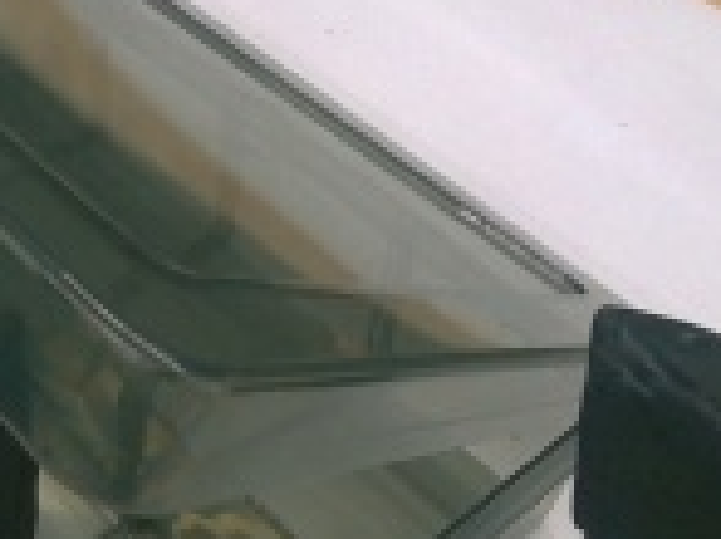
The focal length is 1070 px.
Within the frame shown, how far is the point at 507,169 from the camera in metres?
0.29

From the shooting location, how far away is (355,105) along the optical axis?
0.30 metres

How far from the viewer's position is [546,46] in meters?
0.33

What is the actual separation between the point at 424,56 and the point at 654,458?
0.816ft

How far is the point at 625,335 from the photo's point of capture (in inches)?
3.68

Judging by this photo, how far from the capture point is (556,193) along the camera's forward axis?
0.931 feet

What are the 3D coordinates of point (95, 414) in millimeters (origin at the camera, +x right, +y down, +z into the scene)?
(-18, 10, 70)

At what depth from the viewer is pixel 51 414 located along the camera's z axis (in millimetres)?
71

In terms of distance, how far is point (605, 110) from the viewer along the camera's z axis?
0.31 metres

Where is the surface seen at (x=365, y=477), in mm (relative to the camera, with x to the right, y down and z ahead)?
(0, 40, 207)

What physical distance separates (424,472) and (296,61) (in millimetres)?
144

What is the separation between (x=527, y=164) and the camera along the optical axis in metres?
0.29

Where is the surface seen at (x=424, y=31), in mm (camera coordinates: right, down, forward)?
(18, -71, 330)

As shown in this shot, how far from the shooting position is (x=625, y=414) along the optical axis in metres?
0.09
